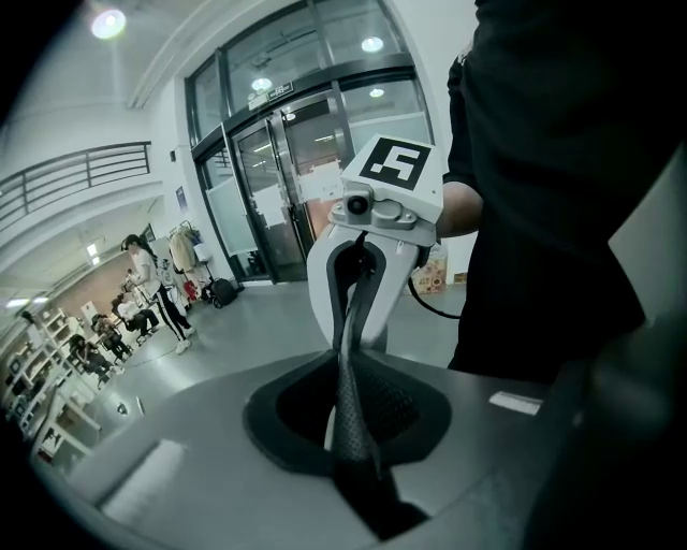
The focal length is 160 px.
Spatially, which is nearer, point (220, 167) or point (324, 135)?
point (324, 135)

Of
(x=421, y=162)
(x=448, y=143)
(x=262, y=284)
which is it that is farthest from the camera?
(x=262, y=284)

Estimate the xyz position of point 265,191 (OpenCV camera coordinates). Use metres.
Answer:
(-1.002, -1.036, 1.823)

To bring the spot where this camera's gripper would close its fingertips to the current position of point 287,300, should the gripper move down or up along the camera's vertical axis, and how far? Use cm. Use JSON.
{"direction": "down", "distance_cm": 30.4}

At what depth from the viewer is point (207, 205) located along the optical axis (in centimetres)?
203.1

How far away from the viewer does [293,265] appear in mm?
2298

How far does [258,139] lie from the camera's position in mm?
1500

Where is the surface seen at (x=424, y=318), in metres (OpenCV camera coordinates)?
(0.706, 0.404, 1.306)

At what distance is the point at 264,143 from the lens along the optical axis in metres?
1.518

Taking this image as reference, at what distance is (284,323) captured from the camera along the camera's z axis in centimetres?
159.8

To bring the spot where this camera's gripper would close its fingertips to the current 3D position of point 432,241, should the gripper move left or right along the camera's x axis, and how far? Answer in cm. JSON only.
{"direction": "right", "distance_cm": 6.5}

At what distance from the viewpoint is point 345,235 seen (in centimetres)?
13.9

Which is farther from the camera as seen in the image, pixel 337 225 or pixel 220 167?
pixel 220 167

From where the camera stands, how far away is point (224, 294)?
84.05 inches

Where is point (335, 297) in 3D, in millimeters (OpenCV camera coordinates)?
(-7, 19, 121)

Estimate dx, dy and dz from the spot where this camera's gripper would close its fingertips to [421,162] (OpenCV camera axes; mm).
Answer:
(57, -145, 2)

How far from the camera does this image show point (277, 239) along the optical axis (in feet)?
7.002

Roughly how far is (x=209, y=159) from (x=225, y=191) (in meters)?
0.672

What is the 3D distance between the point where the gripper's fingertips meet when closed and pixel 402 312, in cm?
146.1

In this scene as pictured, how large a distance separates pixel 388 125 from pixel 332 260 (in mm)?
1924

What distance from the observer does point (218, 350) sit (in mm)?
1333

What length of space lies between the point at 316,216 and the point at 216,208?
1763mm

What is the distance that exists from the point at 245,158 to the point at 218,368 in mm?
2419

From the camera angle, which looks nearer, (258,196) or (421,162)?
(421,162)

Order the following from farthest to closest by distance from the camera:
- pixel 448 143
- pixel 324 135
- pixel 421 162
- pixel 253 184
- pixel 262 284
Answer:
1. pixel 262 284
2. pixel 253 184
3. pixel 324 135
4. pixel 448 143
5. pixel 421 162

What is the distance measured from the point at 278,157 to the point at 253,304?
6.273 ft

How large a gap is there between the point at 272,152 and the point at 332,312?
2206 millimetres
